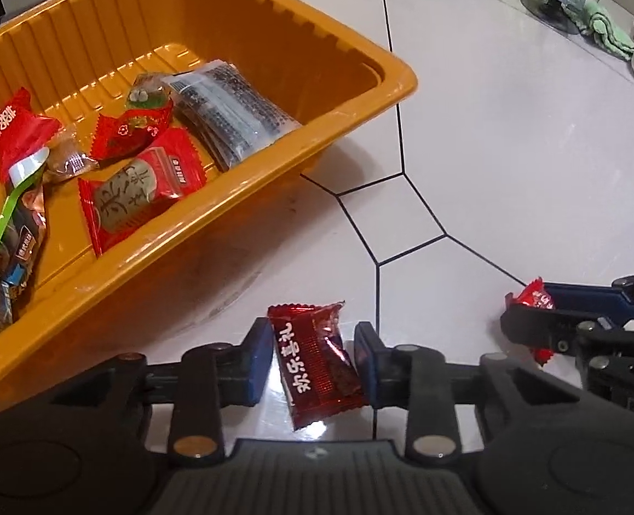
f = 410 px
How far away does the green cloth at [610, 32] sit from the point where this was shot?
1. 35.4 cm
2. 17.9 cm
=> 1
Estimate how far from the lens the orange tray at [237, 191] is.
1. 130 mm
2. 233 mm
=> 1
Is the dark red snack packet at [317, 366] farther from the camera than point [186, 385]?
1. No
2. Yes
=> 2
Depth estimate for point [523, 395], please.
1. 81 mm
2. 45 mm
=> 1
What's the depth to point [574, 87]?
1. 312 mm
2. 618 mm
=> 1
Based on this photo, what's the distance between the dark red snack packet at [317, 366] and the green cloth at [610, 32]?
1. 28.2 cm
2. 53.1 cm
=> 2
